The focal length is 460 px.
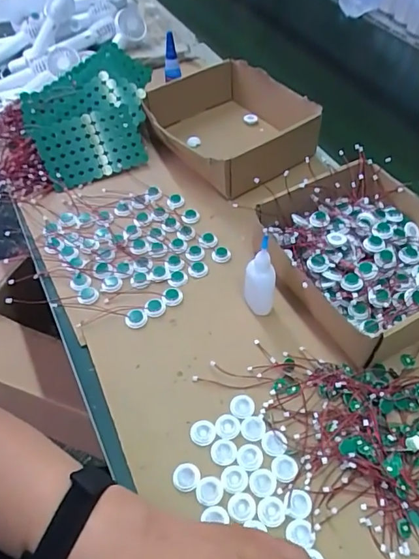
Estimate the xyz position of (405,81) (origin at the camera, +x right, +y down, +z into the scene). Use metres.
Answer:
(0.459, -0.463, 1.053)

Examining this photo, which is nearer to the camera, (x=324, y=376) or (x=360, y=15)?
(x=324, y=376)

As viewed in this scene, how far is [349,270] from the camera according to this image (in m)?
0.493

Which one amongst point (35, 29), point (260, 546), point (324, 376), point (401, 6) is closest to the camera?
point (260, 546)

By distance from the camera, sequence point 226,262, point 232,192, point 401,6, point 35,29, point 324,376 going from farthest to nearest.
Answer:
point 401,6, point 35,29, point 232,192, point 226,262, point 324,376

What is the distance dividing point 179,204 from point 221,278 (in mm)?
138

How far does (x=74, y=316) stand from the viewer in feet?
1.659

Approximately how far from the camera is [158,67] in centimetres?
85.7

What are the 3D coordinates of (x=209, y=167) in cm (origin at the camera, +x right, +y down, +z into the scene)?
(0.0, -14.9, 61.8)

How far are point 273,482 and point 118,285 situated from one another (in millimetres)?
272

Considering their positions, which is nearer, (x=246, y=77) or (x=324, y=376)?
(x=324, y=376)

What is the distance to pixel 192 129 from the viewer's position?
77.3cm

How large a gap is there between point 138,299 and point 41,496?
23.8 cm

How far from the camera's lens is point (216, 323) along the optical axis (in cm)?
50.2

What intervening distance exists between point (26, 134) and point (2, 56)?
37.0cm

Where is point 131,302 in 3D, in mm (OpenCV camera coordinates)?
(-86, 25, 521)

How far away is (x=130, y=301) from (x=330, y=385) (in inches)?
9.17

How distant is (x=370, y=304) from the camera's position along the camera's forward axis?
0.473m

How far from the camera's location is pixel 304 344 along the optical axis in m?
0.483

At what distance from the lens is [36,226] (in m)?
0.597

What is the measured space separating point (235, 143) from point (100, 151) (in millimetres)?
218

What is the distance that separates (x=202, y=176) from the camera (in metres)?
0.636
